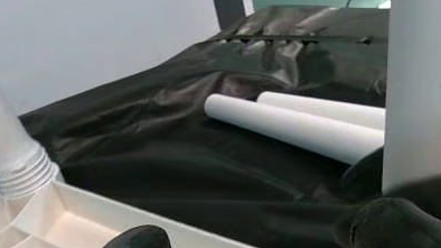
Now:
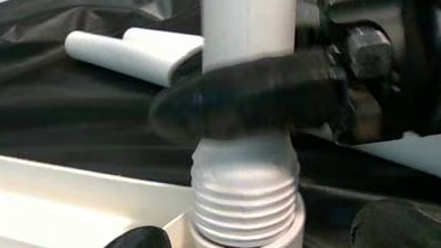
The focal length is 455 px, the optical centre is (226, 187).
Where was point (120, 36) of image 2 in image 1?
[254, 99]
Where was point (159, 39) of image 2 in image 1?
[291, 102]
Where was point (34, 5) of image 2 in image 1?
[175, 69]
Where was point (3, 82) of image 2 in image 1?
[152, 138]
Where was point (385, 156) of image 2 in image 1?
out of view
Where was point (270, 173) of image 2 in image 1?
hidden
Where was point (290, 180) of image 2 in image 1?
hidden
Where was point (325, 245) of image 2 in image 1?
out of view
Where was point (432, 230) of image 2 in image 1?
on the gripper
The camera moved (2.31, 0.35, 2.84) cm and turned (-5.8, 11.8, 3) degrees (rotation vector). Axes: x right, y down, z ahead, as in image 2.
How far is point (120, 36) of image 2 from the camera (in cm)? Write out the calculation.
Match in image 1: (254, 99)
Lens distortion: small
With the camera's turn undone = (254, 99) rotated by (5.8, -11.8, -3) degrees = (153, 50)
Disparity in x = 153 - 120 = 33 px
Pixels from centre = 153 - 226 = -73 px
Depth = (focal length * move right - pixels from centre * move ahead) / disparity = (455 * 2.31 - (-73) * 2.84) / 33 = (1051.05 - (-207.32)) / 33 = 1258.37 / 33 = 38.1 cm
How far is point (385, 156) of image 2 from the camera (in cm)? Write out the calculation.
Match in image 1: out of view, so can't triangulate
Depth ~ 25.0 cm
